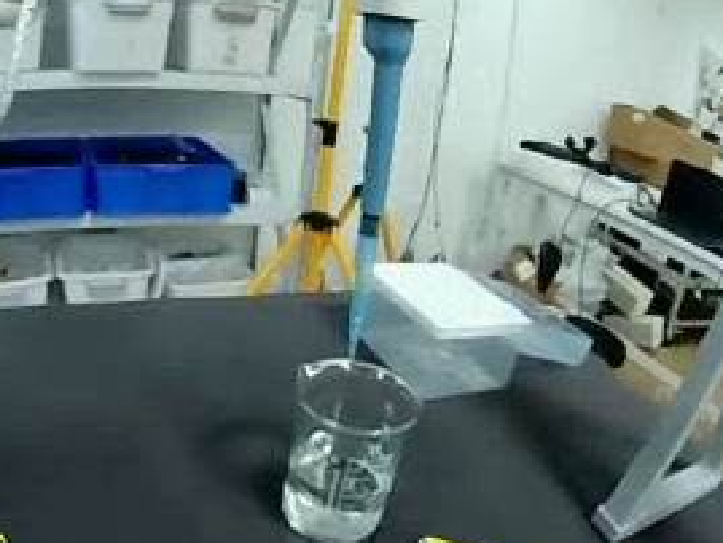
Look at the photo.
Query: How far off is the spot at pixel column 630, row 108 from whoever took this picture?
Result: Around 291.1 cm.
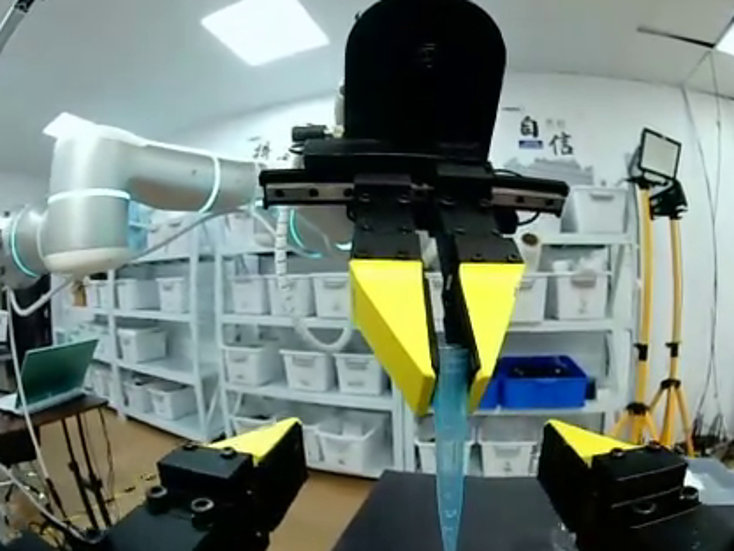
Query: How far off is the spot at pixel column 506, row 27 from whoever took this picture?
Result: Around 173.1 cm.
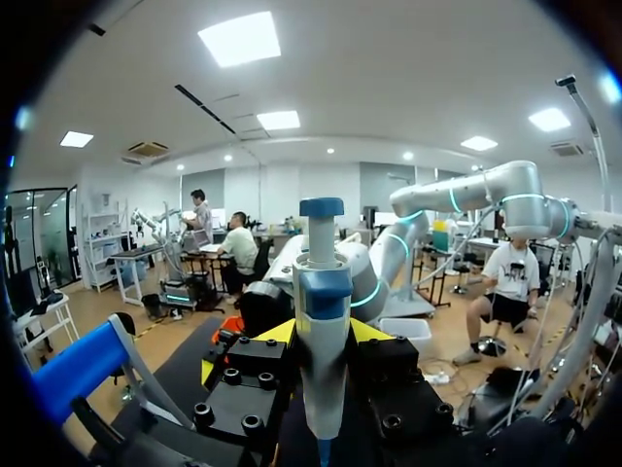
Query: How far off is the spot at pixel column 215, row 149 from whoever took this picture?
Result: Around 343.4 cm.
